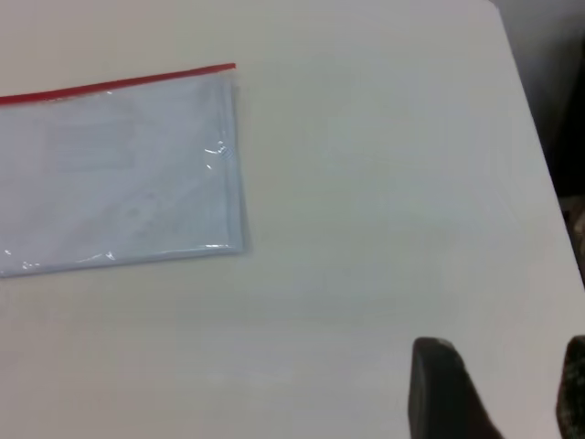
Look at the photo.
shallower of the point at 418,262 and the point at 257,57: the point at 418,262
camera range to the bag at pixel 119,174: 54.5 cm
the point at 355,209 distance to camera: 52.0 cm
the point at 479,298 camera distance: 47.3 cm
the point at 457,373 or the point at 82,76 in front: the point at 457,373
the point at 221,59 camera distance: 60.8 cm
Euclidean distance the point at 257,57 to the bag at pixel 119,174: 20.0 cm
